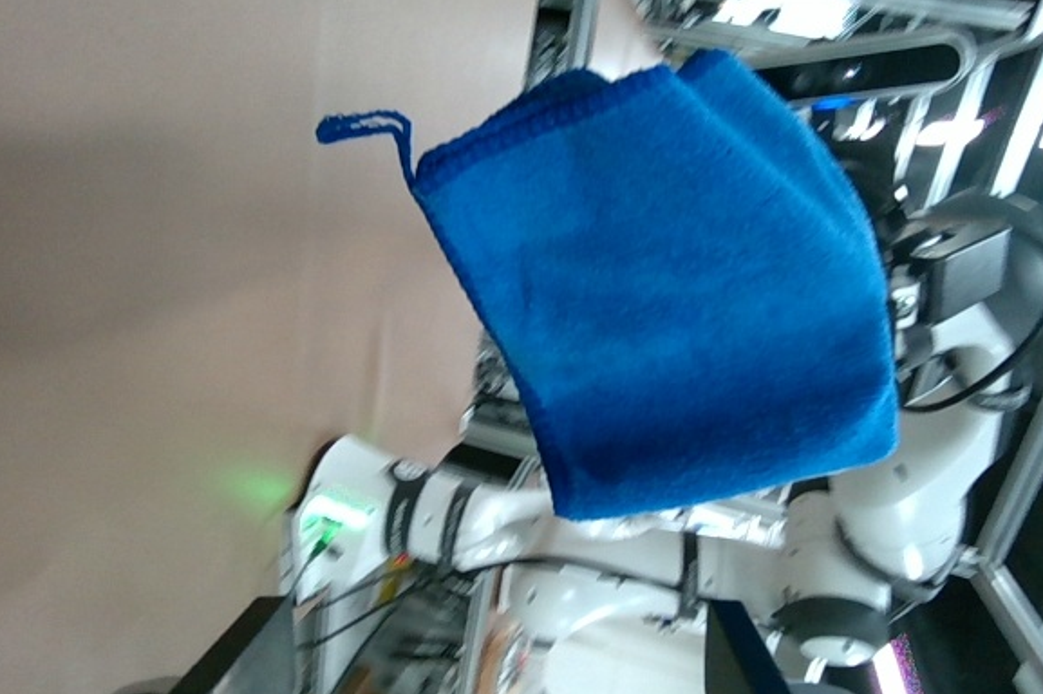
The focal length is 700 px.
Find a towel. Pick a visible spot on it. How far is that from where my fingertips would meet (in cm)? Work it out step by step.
Where the fingertips would meet: pixel (500, 641), depth ≈ 16.4 cm
Towel: pixel (657, 243), depth ≈ 21.1 cm
Forward = object depth - fingertip depth = 21.1 - 16.4 = 4.7 cm
Right of the fingertips ≈ 4.4 cm
Down from the fingertips ≈ -10.2 cm
Distance = √(forward² + right² + down²) = √(4.7² + 4.4² + (-10.2)²) = 12.1 cm
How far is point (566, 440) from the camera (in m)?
0.239
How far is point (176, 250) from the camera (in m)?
0.568
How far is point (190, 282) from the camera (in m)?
0.595
